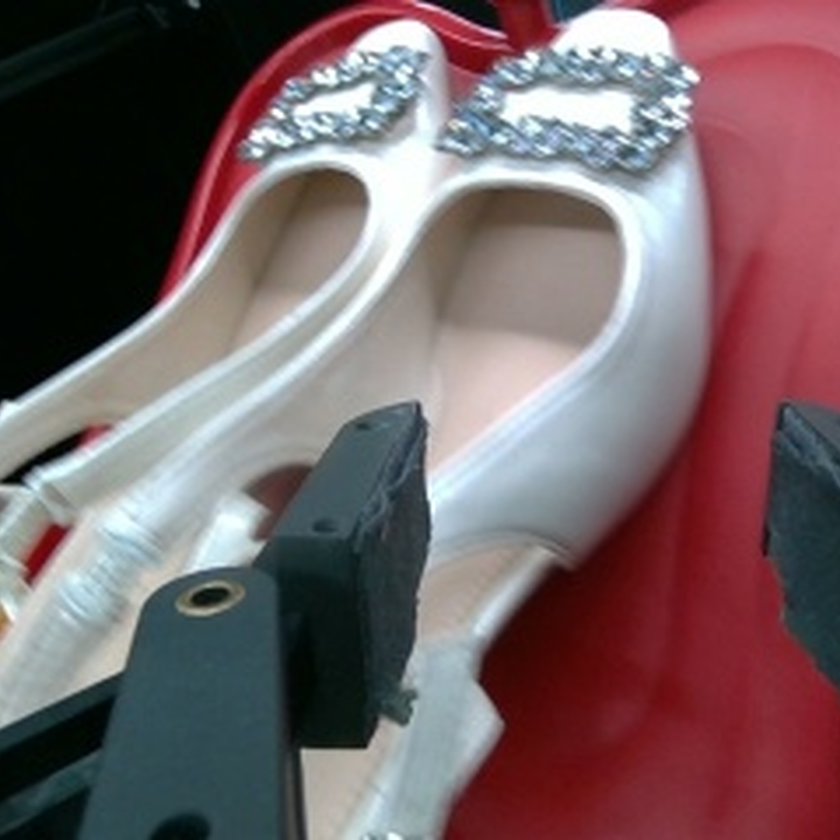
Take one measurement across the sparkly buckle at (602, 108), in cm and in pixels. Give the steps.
Real size ≈ 5.9 cm
Edge pixels: (471, 96), (687, 117)
Size in the image = √((687 − 471)² + (117 − 96)²) = 217 px
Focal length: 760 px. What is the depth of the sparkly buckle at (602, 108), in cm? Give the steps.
Depth = focal length × real size / size in the image = 760 × 5.9 / 217 = 20.7 cm
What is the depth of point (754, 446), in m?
0.181
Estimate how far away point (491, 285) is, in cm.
19.9
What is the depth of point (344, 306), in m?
0.186
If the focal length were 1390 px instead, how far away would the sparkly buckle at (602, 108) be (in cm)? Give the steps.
Depth = focal length × real size / size in the image = 1390 × 5.9 / 217 = 37.8 cm
